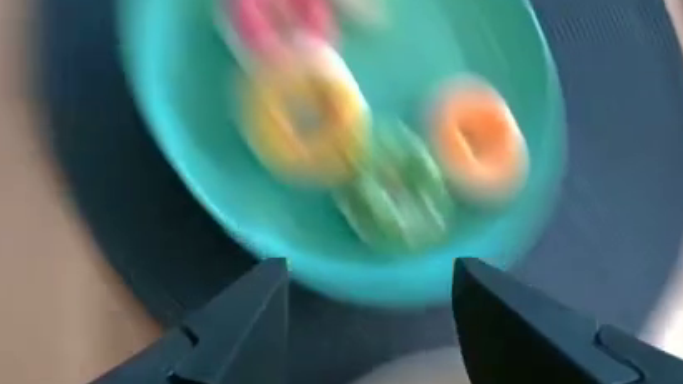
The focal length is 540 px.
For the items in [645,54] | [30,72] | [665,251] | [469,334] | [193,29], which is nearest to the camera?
[469,334]

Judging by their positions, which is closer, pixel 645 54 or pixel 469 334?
pixel 469 334

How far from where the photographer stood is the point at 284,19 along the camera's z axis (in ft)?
0.709

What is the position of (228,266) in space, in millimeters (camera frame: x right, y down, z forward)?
(-43, 28, 204)

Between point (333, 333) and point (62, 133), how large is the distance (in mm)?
127

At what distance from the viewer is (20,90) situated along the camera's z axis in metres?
0.191

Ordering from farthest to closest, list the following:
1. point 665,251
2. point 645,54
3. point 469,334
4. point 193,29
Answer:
point 645,54
point 665,251
point 193,29
point 469,334

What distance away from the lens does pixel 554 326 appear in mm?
75

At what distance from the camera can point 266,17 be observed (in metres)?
0.213

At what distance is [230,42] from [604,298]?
22.2cm

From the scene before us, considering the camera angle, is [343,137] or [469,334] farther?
[343,137]

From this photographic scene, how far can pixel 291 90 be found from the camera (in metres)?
0.200

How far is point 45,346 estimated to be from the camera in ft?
0.578

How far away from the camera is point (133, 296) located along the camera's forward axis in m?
0.190

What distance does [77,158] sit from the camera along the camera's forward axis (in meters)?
0.191

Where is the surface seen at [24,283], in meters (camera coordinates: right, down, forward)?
(-0.107, 0.031, 0.178)

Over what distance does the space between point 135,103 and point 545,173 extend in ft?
0.598

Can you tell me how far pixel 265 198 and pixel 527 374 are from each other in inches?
5.69

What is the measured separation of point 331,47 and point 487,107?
7.7 cm

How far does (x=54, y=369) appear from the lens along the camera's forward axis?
6.91 inches

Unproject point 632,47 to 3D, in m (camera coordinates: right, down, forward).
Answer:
(0.183, -0.091, 0.341)

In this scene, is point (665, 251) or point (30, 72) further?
point (665, 251)

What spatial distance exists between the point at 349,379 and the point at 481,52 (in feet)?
0.569
